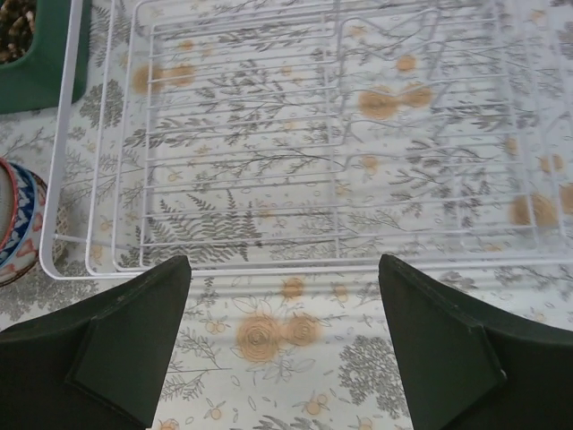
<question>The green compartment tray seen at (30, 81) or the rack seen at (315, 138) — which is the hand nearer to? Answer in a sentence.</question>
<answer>When the green compartment tray seen at (30, 81) and the rack seen at (315, 138) are compared by distance to the fingertips, the closer is the rack.</answer>
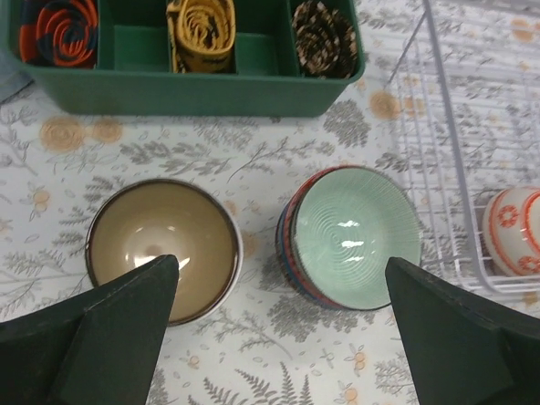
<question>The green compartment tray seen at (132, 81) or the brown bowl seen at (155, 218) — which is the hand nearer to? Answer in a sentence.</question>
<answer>When the green compartment tray seen at (132, 81) and the brown bowl seen at (155, 218) are compared by distance to the fingertips, the closer is the brown bowl.</answer>
